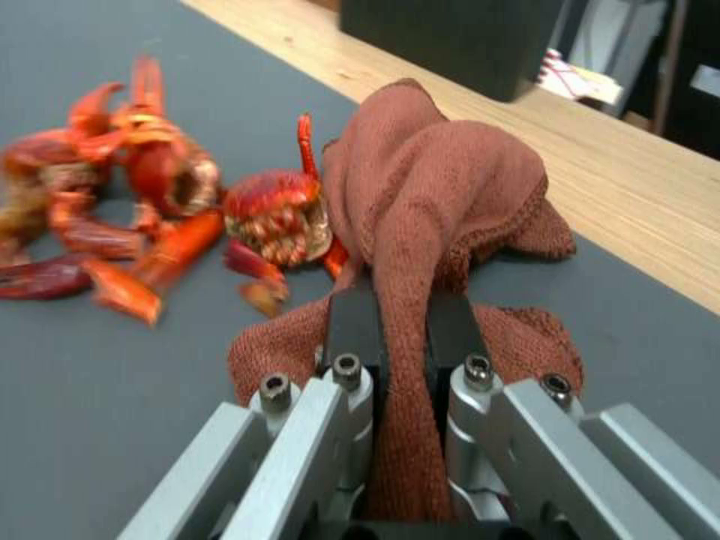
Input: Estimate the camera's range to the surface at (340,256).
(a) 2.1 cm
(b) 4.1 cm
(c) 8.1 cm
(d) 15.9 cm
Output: (d)
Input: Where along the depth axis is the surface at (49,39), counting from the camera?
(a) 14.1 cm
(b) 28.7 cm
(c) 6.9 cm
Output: (b)
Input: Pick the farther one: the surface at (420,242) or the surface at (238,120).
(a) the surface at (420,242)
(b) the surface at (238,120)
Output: (b)
